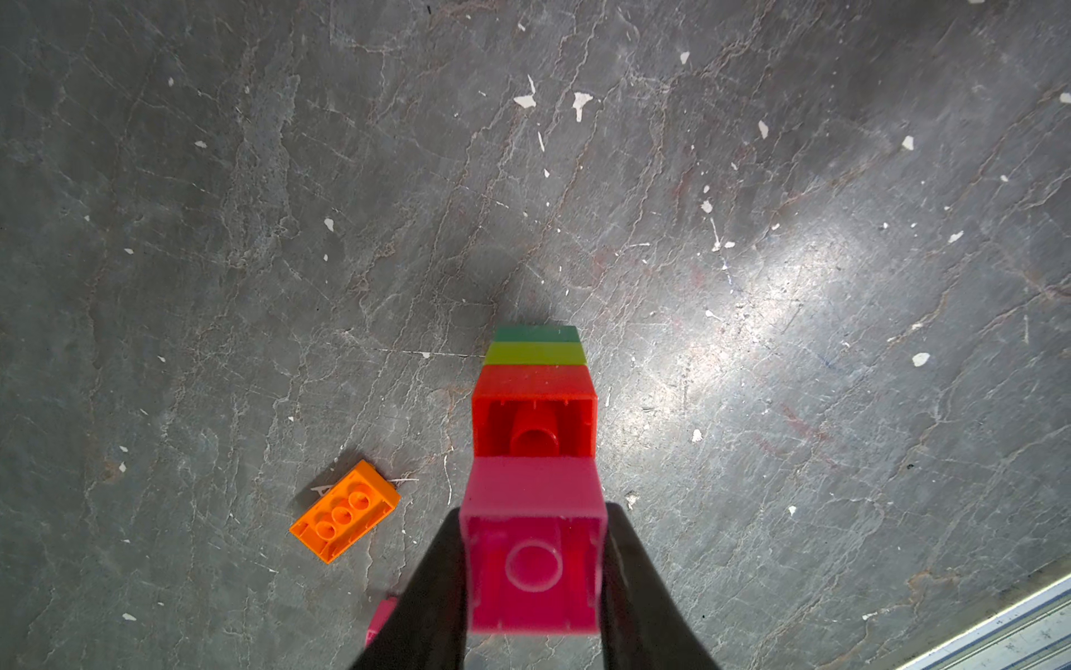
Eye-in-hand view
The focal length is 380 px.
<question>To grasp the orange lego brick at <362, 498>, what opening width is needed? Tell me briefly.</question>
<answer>It measures about 32 mm.</answer>
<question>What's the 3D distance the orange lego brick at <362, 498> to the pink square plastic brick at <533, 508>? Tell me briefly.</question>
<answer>They're about 195 mm apart.</answer>
